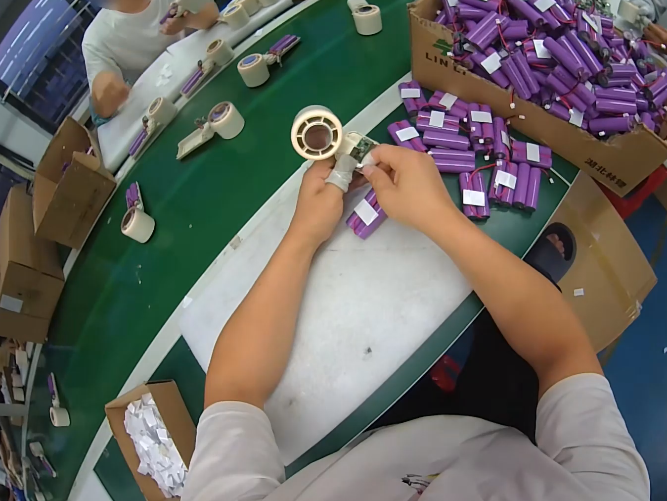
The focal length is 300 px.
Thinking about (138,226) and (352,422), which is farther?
(138,226)

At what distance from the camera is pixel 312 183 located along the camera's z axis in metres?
0.352

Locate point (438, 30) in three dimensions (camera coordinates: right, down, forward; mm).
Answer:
(129, -290, 304)

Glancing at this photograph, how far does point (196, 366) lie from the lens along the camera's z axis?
0.422 meters

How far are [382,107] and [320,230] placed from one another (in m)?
0.255

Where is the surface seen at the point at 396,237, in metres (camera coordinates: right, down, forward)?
(0.081, -0.016, 0.390)

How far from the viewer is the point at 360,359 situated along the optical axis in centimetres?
36.4

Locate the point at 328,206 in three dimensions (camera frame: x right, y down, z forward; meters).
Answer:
(-0.006, -0.051, 0.350)

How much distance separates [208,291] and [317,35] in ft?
1.915

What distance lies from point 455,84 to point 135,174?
0.695 m

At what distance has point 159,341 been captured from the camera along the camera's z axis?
45.6cm

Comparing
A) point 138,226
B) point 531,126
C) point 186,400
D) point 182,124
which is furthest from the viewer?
point 182,124

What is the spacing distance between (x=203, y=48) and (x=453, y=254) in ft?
2.646

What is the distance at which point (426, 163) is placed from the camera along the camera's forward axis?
11.64 inches

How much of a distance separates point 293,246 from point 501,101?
1.146ft

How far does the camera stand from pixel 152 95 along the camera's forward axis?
2.001ft

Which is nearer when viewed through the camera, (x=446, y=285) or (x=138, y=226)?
(x=446, y=285)

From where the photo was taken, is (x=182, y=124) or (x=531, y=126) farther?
(x=182, y=124)

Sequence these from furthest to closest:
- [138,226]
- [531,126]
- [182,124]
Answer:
[182,124] → [138,226] → [531,126]

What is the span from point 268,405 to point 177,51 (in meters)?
0.926

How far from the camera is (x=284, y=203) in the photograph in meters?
0.463

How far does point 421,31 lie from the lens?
32.3 cm

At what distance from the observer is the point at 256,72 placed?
51.9 cm
